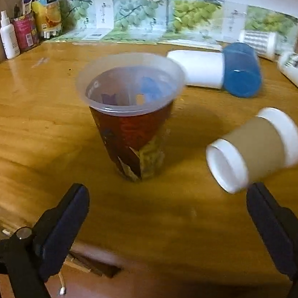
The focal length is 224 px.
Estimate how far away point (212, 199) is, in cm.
21.3
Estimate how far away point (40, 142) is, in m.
0.258
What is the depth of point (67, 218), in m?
0.081
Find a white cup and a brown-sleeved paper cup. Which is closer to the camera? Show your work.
White cup: pixel (196, 73), depth: about 32.9 cm
Brown-sleeved paper cup: pixel (256, 149), depth: about 19.8 cm
Comparison: 19.8 < 32.9
Closer: brown-sleeved paper cup
